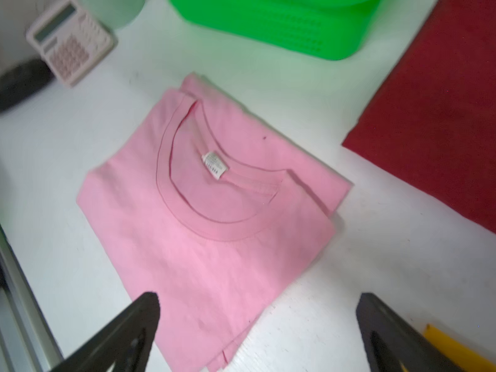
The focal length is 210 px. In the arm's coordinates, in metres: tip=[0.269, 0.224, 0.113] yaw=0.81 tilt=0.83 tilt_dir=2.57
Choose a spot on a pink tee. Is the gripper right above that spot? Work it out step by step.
Pink tee: pixel (211, 242)
Where the gripper would land: (275, 284)
Offset right in the picture ≈ -0.066 m
Offset up in the picture ≈ 0.036 m
Picture right, in the arm's axes = (cos(yaw), sin(yaw)) = (cos(0.81), sin(0.81)) = (0.689, 0.724)
Picture up, in the arm's axes = (-sin(yaw), cos(yaw)) = (-0.724, 0.689)
Move = offset right × picture right + offset up × picture up = -0.066 × (0.689, 0.724) + 0.036 × (-0.724, 0.689) = (-0.072, -0.023) m
Goal = tip + move = (0.269, 0.224) + (-0.072, -0.023) = (0.197, 0.201) m
Length of the move = √((-0.072)² + (-0.023)²) = 0.076 m
Lined up (within 0.02 m)? 0.076 ≥ 0.02, so no
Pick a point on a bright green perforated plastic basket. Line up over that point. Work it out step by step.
Bright green perforated plastic basket: pixel (316, 27)
Where the gripper would land: (275, 284)
Offset right in the picture ≈ 0.053 m
Offset up in the picture ≈ 0.243 m
Picture right, in the arm's axes = (cos(yaw), sin(yaw)) = (cos(0.81), sin(0.81)) = (0.689, 0.724)
Picture up, in the arm's axes = (-sin(yaw), cos(yaw)) = (-0.724, 0.689)
Move = offset right × picture right + offset up × picture up = 0.053 × (0.689, 0.724) + 0.243 × (-0.724, 0.689) = (-0.139, 0.206) m
Goal = tip + move = (0.269, 0.224) + (-0.139, 0.206) = (0.130, 0.430) m
Length of the move = √((-0.139)² + 0.206²) = 0.249 m
Lined up already (within 0.02 m)? 0.249 ≥ 0.02, so no
